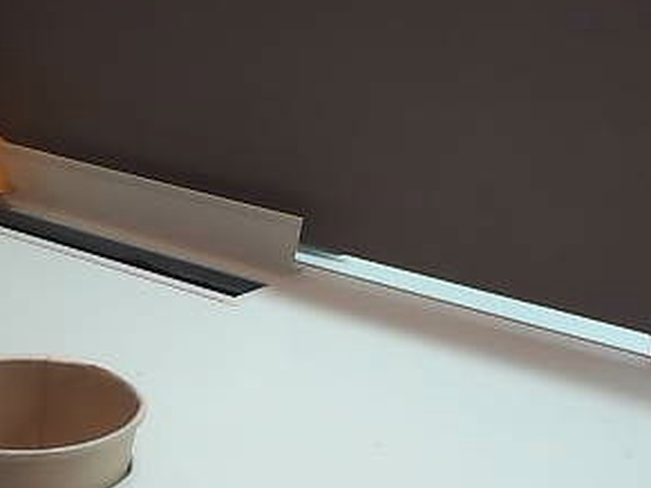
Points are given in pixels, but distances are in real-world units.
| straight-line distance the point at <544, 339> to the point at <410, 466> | 0.287 m. |
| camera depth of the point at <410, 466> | 0.573 m. |
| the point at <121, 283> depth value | 0.833 m. |
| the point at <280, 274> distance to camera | 0.907 m. |
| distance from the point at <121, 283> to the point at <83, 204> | 0.194 m. |
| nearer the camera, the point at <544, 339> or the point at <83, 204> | The point at <544, 339>. |
